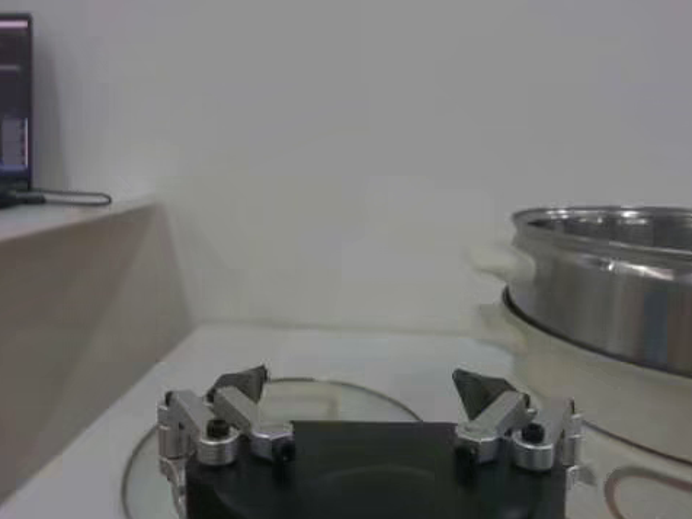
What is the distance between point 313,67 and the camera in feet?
2.28

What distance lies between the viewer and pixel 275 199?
0.74 metres

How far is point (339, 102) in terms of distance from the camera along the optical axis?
70.1 cm

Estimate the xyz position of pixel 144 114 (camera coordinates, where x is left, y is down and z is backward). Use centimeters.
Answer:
(31.2, -22.5, -73.5)

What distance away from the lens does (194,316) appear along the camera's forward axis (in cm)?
78.4

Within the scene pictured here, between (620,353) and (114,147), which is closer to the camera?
(620,353)

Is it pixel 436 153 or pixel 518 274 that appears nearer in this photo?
pixel 518 274

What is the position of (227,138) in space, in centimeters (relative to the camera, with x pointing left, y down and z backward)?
(18.1, -18.4, -72.9)

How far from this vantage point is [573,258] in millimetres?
332

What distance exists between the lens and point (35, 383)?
0.83 metres

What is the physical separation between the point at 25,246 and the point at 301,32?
567 millimetres

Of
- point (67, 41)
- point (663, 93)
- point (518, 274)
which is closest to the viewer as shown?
point (518, 274)

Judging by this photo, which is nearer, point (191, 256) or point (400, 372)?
point (400, 372)

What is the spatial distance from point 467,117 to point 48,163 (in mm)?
662

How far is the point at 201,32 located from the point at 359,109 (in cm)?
26.2

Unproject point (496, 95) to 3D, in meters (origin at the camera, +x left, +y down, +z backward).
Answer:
(-0.213, -0.232, -0.674)

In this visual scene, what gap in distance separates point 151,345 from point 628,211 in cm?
71.7

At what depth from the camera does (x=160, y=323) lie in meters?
0.79

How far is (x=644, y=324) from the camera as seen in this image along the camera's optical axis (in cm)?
30.0

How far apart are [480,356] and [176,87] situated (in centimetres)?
60.0

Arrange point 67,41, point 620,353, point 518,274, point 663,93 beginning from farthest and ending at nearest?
1. point 67,41
2. point 663,93
3. point 518,274
4. point 620,353

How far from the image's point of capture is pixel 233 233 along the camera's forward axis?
0.76 m

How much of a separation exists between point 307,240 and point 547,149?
0.37 m
